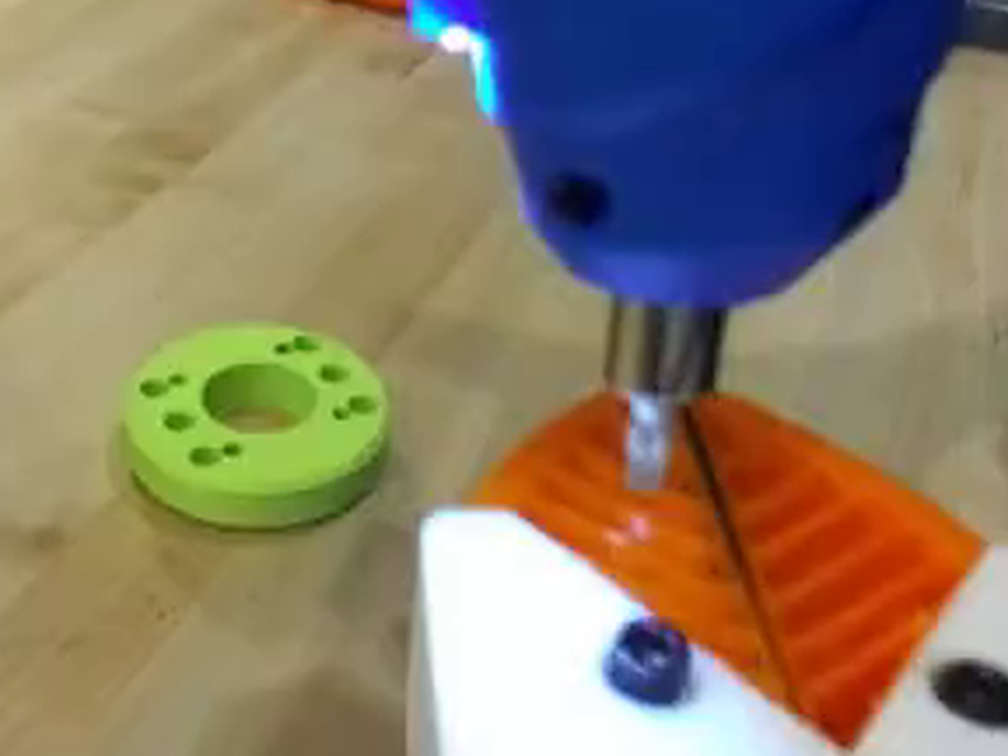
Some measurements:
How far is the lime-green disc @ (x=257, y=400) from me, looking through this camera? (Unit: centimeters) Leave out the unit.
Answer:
43.7
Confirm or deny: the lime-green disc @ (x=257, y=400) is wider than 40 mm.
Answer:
Yes.
